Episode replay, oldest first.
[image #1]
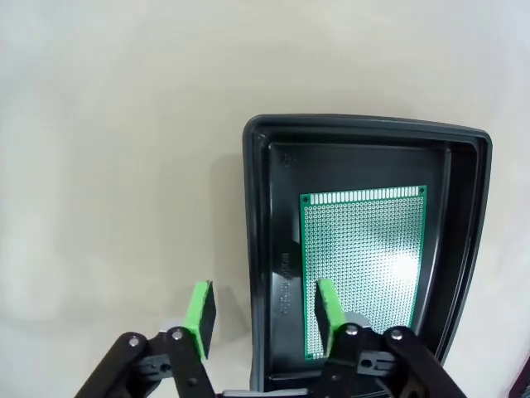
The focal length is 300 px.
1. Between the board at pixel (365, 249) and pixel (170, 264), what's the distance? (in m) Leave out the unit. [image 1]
0.118
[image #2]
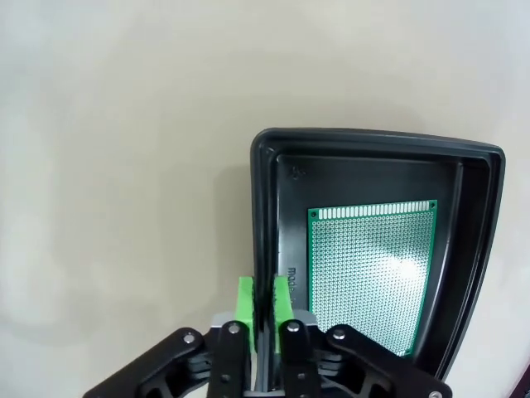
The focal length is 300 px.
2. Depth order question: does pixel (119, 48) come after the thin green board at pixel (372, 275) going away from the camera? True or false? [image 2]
False.
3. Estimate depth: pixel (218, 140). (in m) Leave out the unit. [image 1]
0.157
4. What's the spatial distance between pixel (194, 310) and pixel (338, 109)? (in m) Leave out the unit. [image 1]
0.124
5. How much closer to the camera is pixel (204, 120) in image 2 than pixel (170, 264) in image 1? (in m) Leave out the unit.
0.028
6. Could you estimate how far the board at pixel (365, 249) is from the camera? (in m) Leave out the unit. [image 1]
0.174
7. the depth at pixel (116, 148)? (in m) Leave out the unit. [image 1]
0.156
